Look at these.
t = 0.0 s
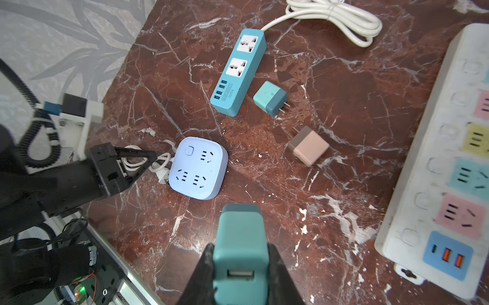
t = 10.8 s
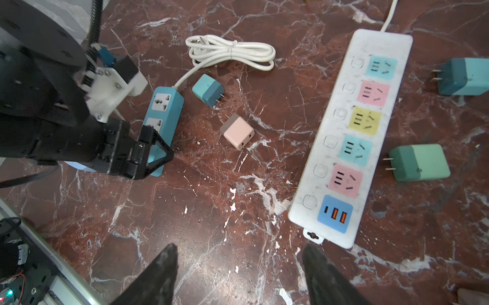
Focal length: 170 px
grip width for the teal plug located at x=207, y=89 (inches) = 2.1
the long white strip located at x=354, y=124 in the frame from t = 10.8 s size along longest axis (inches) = 12.2
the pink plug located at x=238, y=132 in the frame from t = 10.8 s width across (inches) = 1.9
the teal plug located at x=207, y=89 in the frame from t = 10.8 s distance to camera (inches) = 12.5
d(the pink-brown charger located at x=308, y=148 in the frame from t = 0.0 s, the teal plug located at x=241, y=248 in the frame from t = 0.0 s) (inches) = 8.2
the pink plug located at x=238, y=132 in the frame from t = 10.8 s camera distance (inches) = 11.1
